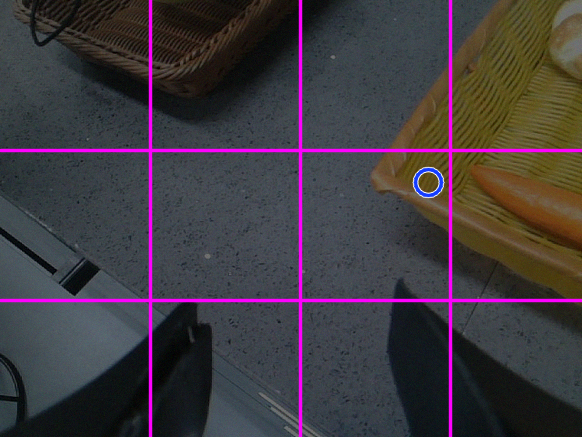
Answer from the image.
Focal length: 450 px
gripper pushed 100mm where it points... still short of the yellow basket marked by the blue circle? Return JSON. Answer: {"answer": true}
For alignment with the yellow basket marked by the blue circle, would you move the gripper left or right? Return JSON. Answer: {"answer": "right"}
